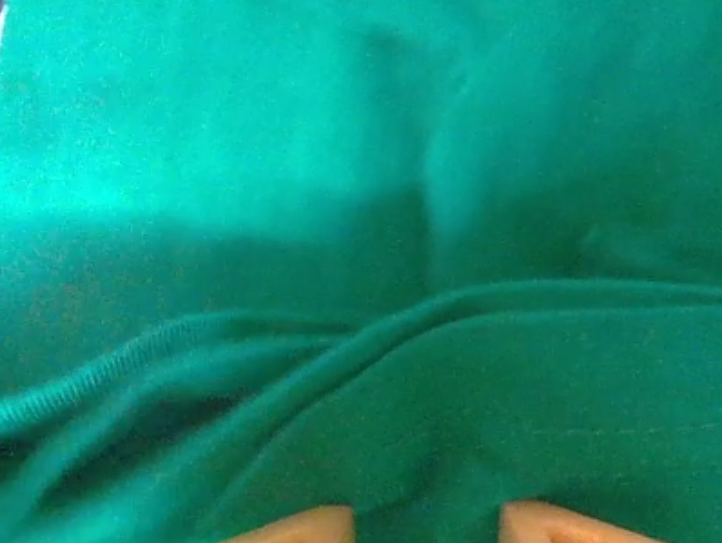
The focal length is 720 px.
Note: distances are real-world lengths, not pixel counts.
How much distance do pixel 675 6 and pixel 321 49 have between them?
54 mm

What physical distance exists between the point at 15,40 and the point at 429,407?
0.356ft

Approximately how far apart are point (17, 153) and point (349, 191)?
0.224 feet

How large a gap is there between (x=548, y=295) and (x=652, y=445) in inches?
0.87

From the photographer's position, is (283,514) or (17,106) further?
(17,106)

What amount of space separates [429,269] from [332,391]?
0.081 feet

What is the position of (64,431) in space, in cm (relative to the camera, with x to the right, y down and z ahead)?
(-4.3, 2.3, 10.8)

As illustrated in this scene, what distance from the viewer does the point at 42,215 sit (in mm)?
138

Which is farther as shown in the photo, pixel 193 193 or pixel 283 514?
pixel 193 193

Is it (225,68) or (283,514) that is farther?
(225,68)

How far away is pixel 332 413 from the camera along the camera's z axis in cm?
9.1

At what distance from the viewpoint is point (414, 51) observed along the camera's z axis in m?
0.111

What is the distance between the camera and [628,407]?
0.082 metres

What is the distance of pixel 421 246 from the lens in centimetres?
11.0

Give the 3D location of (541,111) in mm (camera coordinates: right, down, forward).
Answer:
(26, -23, 103)

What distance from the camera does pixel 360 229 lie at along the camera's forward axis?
11.3 cm

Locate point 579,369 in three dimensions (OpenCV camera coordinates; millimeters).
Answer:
(26, 12, 84)

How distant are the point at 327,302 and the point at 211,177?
0.103ft

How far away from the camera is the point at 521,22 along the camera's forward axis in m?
0.105

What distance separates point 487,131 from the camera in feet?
0.345

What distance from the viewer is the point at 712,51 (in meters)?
0.096
